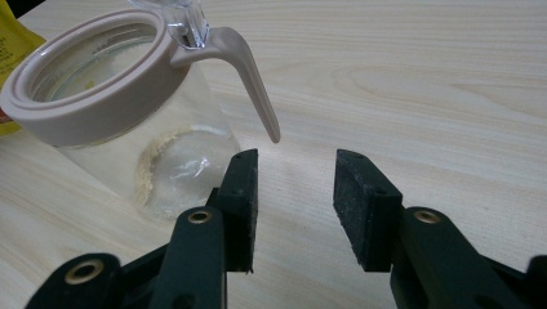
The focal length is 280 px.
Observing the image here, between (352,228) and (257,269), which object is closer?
(352,228)

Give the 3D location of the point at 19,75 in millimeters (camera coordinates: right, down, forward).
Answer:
(-111, -35, 123)

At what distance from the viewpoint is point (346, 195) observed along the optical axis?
0.09 meters

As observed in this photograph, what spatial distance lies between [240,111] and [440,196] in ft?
0.48

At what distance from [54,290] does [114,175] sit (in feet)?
0.31

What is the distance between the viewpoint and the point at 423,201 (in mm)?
147

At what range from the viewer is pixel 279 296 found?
0.14 metres

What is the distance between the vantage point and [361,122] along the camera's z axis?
0.612ft

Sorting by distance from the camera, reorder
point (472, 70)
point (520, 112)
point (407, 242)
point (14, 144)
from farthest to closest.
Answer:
point (14, 144) → point (472, 70) → point (520, 112) → point (407, 242)

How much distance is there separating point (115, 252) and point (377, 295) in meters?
0.15

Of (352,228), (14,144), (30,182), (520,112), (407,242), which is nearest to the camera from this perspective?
(407,242)

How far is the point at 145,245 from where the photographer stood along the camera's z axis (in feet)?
0.55

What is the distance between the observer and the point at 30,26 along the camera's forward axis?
1.449 feet

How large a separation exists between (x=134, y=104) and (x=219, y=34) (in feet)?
0.14

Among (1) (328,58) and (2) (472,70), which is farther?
(1) (328,58)

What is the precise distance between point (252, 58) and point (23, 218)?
20.7cm

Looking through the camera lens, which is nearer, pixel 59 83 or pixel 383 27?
pixel 59 83

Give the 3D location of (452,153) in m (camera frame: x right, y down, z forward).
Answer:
(0.102, 0.000, 0.159)

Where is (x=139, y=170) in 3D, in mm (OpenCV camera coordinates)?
(-65, 8, 136)

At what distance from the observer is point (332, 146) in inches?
7.11

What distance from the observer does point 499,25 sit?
0.21 metres

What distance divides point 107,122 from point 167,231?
3.46 inches

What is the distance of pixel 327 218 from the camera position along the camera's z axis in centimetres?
15.3
